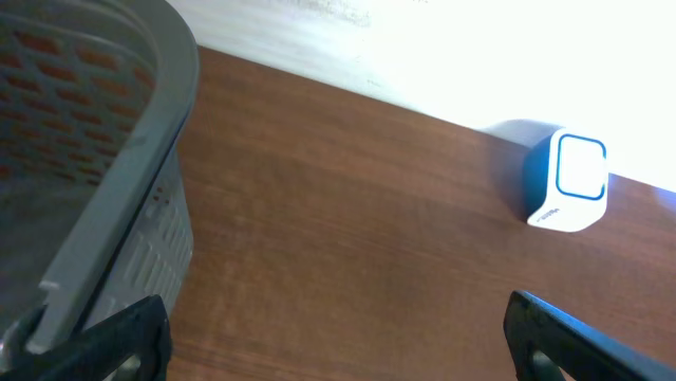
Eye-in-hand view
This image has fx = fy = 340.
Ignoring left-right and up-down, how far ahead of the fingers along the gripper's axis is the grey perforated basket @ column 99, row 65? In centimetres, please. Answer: I'd say 16.9 cm.
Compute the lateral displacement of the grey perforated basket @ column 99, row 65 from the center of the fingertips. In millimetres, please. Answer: 160 mm to the left or so.
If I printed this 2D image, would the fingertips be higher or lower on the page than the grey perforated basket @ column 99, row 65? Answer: In the 2D image, the fingertips appear lower than the grey perforated basket @ column 99, row 65.
